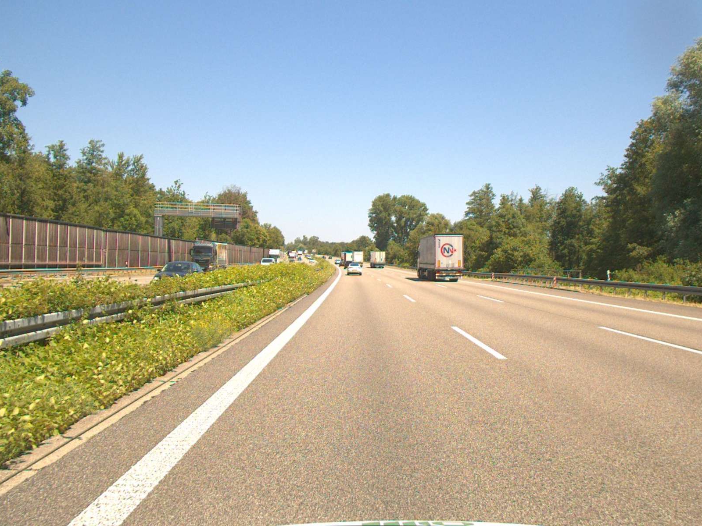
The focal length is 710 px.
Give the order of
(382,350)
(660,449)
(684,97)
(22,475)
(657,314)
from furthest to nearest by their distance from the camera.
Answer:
(684,97) → (657,314) → (382,350) → (660,449) → (22,475)

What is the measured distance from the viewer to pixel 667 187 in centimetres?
5730

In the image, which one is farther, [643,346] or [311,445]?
[643,346]

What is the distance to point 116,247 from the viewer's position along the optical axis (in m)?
73.8

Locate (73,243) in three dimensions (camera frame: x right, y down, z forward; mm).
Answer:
(-23331, -1563, 60684)

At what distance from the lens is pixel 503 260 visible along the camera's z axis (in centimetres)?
7796

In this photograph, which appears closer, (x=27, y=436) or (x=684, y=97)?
(x=27, y=436)

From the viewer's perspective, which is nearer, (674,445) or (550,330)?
(674,445)

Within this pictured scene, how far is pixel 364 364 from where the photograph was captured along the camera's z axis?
10762 mm

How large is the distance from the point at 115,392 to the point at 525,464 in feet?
14.9

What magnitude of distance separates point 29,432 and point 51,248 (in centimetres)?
5513

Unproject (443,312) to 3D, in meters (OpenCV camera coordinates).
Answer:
(2.91, 1.50, 22.17)

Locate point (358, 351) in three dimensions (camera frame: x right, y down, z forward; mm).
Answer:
(134, 1477, 12378)

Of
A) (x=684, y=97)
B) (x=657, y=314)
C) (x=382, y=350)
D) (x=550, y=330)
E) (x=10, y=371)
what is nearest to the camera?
(x=10, y=371)

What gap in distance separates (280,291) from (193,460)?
20651 mm

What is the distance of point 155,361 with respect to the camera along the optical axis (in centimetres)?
979

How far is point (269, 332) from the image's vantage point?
15705 millimetres

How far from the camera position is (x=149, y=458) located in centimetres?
563

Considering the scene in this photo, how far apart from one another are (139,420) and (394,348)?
658 centimetres

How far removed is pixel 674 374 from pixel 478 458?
18.0ft

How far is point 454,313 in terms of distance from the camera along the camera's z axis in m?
21.8

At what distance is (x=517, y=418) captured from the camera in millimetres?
7016

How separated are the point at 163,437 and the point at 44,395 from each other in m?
1.27
